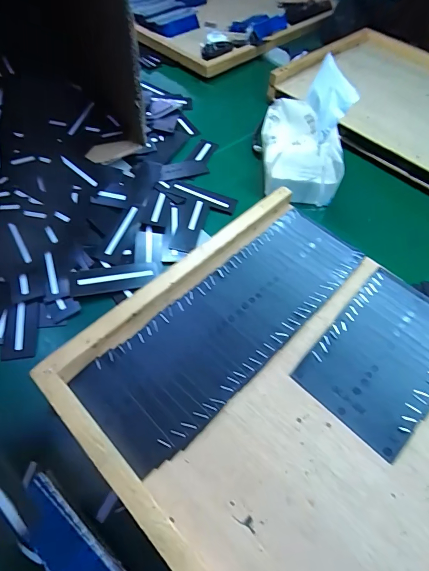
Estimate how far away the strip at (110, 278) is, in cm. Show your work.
Edges: (70, 284), (159, 273)
Physical size ≈ 9.6 cm
Apparent size = √((159 - 70)² + (284 - 273)²) = 90 px
Focal length ≈ 340 px
Distance = focal length × physical size / apparent size = 340 × 9.6 / 90 = 36.3 cm
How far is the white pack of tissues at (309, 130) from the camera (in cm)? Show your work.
Edges: (328, 53), (298, 204)
Physical size ≈ 20.0 cm
Apparent size = √((328 - 298)² + (204 - 53)²) = 154 px
Distance = focal length × physical size / apparent size = 340 × 20.0 / 154 = 44.2 cm
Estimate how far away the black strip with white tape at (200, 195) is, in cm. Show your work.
Edges: (170, 186), (234, 209)
Physical size ≈ 9.0 cm
Apparent size = √((234 - 170)² + (209 - 186)²) = 68 px
Distance = focal length × physical size / apparent size = 340 × 9.0 / 68 = 45.0 cm
